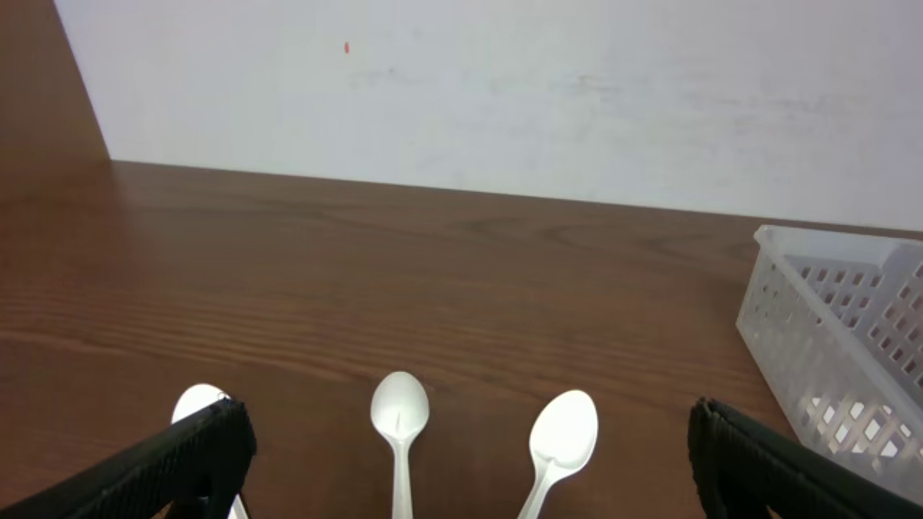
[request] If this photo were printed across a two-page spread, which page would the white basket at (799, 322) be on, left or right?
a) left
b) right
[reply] b
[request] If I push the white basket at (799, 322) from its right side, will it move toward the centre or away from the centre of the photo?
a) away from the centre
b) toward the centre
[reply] b
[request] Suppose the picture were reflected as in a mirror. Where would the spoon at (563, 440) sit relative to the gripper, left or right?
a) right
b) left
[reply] b
